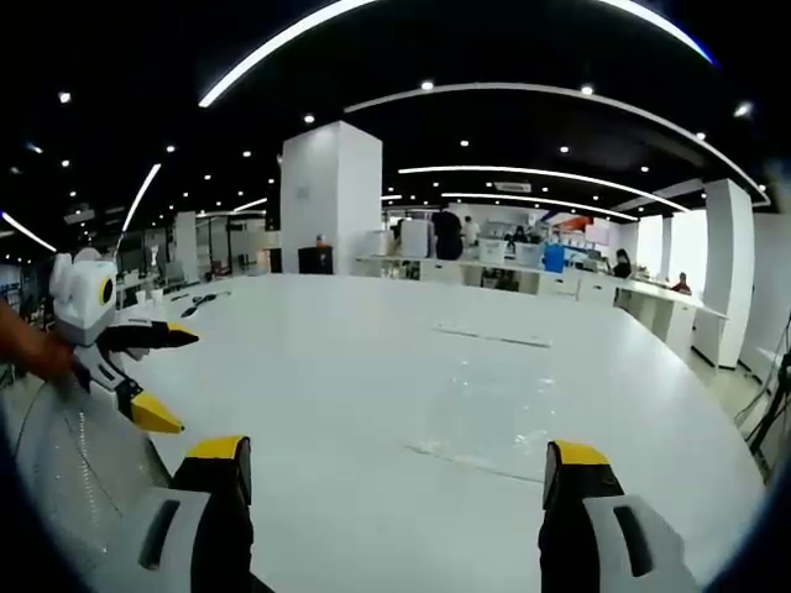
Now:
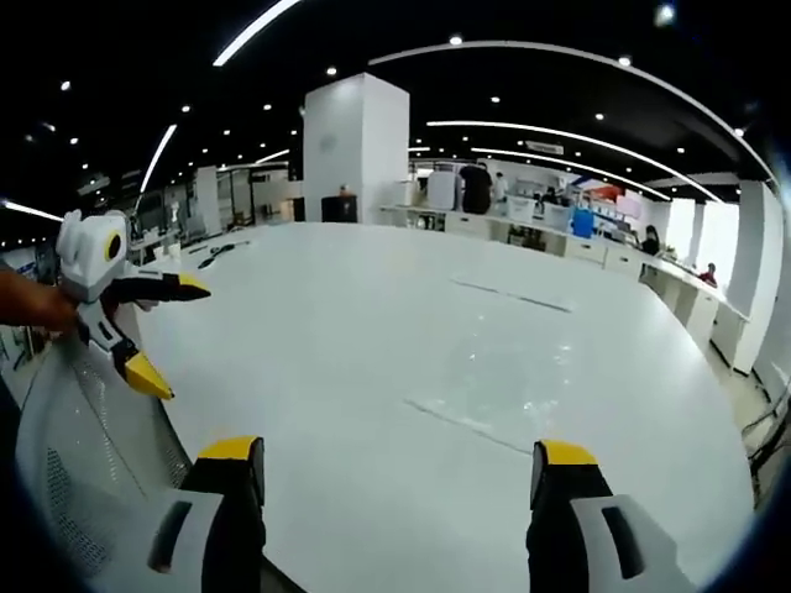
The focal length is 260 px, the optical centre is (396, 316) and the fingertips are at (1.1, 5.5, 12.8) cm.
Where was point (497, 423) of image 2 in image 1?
[491, 456]
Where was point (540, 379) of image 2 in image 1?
[528, 413]
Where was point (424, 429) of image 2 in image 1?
[423, 468]
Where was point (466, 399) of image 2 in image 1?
[457, 438]
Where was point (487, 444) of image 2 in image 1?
[485, 476]
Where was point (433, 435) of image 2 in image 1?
[432, 473]
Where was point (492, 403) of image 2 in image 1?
[482, 439]
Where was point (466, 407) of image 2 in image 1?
[458, 444]
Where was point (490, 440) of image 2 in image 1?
[486, 472]
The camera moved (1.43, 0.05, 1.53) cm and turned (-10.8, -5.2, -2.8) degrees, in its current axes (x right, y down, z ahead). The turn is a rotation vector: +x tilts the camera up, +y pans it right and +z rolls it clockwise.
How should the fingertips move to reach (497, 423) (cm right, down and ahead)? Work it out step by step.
In image 1: (491, 456)
Lens distortion: too large to triangulate
Depth by eye ≈ 23.1 cm
Right of the camera ≈ 10.1 cm
Down from the camera ≈ 10.7 cm
From the fingertips = (right, down, depth) - fingertips = (10.1, 10.7, 23.1) - (1.1, 5.5, 12.8) = (9.0, 5.2, 10.3) cm
Between the fingers? no
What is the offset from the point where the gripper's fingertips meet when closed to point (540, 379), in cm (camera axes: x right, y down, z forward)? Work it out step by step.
In image 1: (528, 413)
Lens distortion: too large to triangulate
Depth by eye ≈ 28.6 cm
Right of the camera ≈ 18.2 cm
Down from the camera ≈ 8.0 cm
From the fingertips = (right, down, depth) - fingertips = (18.2, 8.0, 28.6) - (1.1, 5.5, 12.8) = (17.1, 2.5, 15.8) cm
Between the fingers? no
